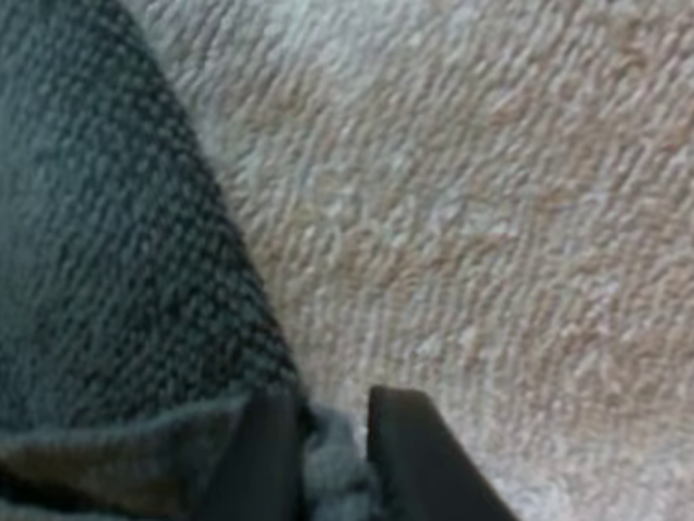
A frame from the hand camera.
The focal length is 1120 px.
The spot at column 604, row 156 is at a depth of 17.8 cm.
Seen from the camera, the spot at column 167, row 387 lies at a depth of 14.2 cm.
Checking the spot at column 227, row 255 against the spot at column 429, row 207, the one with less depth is the spot at column 227, row 255.
